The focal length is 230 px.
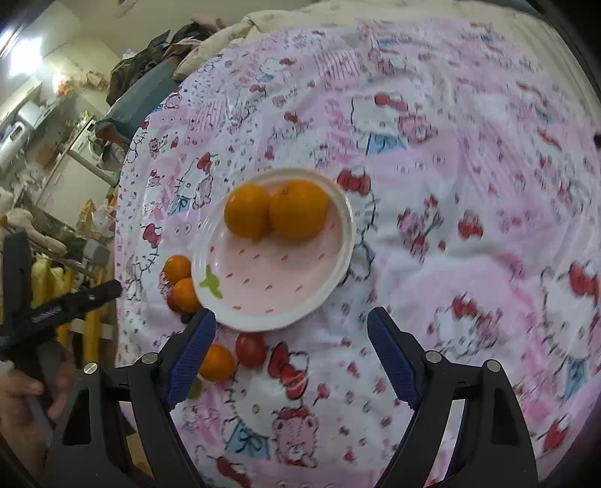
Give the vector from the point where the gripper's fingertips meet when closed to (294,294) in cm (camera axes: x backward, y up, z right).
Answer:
(-10.0, -0.7, 0.2)

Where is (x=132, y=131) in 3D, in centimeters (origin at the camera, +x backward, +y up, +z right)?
(-42.0, 29.5, -39.6)

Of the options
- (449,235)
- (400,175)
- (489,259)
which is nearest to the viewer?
(489,259)

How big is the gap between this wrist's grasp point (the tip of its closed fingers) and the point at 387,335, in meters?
0.06

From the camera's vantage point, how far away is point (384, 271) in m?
0.20

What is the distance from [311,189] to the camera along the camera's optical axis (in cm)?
22.4

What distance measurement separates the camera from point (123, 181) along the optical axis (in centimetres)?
42.0

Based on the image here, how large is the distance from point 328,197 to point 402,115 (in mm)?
165

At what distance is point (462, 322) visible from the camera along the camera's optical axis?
0.15 metres

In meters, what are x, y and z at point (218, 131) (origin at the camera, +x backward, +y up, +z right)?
(-0.418, 0.245, -0.151)

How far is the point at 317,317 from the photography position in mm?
211

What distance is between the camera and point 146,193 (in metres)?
0.39

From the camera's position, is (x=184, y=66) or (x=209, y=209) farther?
(x=184, y=66)

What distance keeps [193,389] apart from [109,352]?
1.39m

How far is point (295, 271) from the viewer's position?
9.55 inches

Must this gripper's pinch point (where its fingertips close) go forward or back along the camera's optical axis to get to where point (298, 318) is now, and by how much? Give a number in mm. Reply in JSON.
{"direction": "forward", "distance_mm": 62}

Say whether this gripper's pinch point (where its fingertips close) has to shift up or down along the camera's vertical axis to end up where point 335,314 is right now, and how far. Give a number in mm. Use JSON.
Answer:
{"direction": "down", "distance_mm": 23}

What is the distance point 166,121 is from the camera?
441mm

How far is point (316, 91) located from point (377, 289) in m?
0.34

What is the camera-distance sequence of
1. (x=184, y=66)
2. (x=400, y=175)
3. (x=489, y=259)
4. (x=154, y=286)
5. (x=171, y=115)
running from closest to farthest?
(x=489, y=259), (x=400, y=175), (x=154, y=286), (x=171, y=115), (x=184, y=66)

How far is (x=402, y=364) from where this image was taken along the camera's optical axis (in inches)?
2.78

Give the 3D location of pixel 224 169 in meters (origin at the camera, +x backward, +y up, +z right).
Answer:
(-0.339, 0.126, -0.105)

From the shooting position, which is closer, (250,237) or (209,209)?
(250,237)

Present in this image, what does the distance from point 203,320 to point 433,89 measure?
0.39m

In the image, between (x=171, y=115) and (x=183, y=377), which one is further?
(x=171, y=115)

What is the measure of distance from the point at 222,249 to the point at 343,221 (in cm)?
15.7

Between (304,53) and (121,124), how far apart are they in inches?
19.03
